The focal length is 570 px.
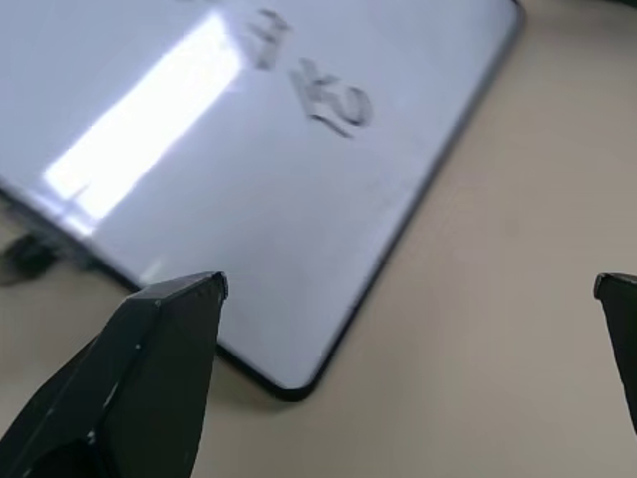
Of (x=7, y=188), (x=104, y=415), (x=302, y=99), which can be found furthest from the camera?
(x=302, y=99)

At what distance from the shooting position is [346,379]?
0.747ft

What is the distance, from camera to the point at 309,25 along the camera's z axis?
266 mm

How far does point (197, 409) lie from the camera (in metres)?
0.09

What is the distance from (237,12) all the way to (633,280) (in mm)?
212

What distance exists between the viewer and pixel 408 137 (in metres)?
0.28

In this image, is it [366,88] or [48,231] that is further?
[366,88]

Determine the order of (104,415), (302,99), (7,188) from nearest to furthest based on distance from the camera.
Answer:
(104,415) < (7,188) < (302,99)

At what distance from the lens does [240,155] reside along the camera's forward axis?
0.24 meters

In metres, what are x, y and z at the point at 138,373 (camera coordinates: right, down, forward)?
(-0.021, 0.016, 0.068)

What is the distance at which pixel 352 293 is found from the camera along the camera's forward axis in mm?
248

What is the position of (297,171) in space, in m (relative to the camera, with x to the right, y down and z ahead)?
(-0.009, -0.029, 0.249)

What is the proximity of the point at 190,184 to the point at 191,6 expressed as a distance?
0.257 feet

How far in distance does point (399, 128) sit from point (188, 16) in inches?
4.27

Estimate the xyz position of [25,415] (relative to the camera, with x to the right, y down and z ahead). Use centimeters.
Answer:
(-3.2, 1.9, 6.3)

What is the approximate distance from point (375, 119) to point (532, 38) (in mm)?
134

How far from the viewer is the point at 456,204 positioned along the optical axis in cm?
27.1

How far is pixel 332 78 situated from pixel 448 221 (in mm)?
87

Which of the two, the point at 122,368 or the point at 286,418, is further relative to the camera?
the point at 286,418

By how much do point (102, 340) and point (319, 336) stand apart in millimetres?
169

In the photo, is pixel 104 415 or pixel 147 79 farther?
pixel 147 79

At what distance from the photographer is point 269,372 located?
0.729ft

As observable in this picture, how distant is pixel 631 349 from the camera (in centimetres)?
8.8
